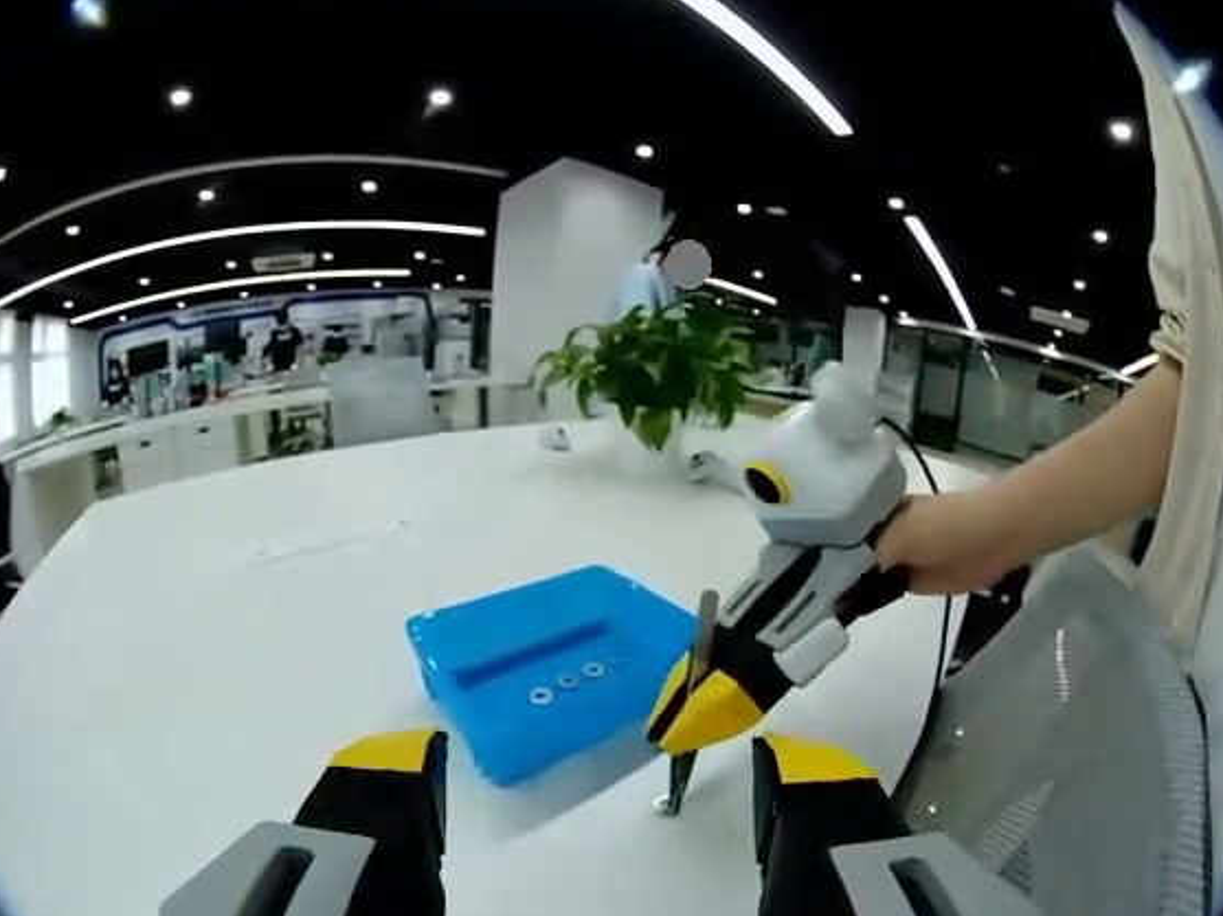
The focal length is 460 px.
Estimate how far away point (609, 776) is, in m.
0.236
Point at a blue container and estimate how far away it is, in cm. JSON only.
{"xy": [547, 666], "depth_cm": 32.5}
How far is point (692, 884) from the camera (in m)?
0.167
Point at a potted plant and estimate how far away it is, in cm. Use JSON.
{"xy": [670, 363], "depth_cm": 72.2}
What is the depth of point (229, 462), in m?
1.834
